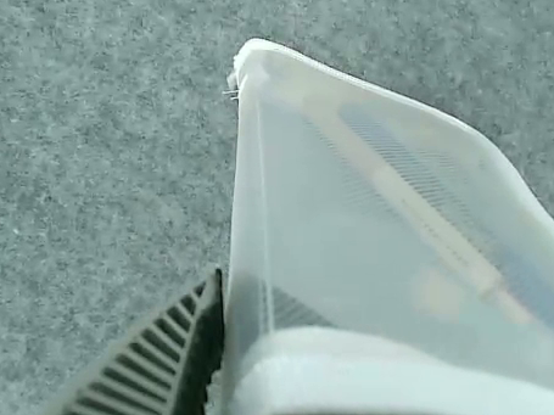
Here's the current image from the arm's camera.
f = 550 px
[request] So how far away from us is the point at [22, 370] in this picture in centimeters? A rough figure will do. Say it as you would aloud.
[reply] twenty-three centimetres
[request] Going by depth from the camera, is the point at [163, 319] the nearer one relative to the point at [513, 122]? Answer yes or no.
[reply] yes
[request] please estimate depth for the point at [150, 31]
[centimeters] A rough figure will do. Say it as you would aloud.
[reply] twenty-five centimetres
